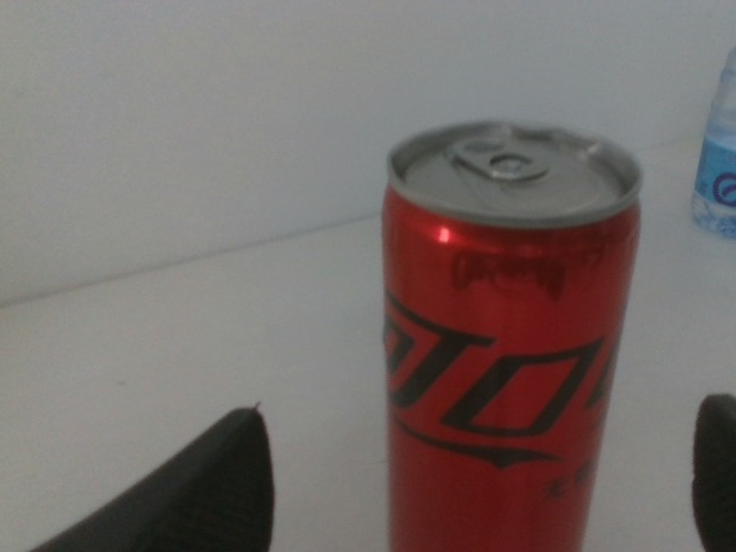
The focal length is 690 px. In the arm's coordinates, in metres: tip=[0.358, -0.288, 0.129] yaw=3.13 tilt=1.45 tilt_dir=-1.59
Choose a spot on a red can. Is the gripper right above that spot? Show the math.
Red can: pixel (503, 353)
Spot straight below the gripper: below the picture
Offset right in the picture ≈ 0.007 m
Offset up in the picture ≈ 0.044 m
Picture right, in the arm's axes = (cos(yaw), sin(yaw)) = (cos(3.13), sin(3.13)) = (-1.000, 0.012)
Picture up, in the arm's axes = (-sin(yaw), cos(yaw)) = (-0.012, -1.000)
Move = offset right · picture right + offset up · picture up = 0.007 · (-1.000, 0.012) + 0.044 · (-0.012, -1.000) = (-0.008, -0.044) m
New position = tip + move = (0.358, -0.288) + (-0.008, -0.044) = (0.350, -0.332) m
Distance to move = √((-0.008)² + (-0.044)²) = 0.045 m
Lined up (within 0.02 m)? 0.045 ≥ 0.02, so no
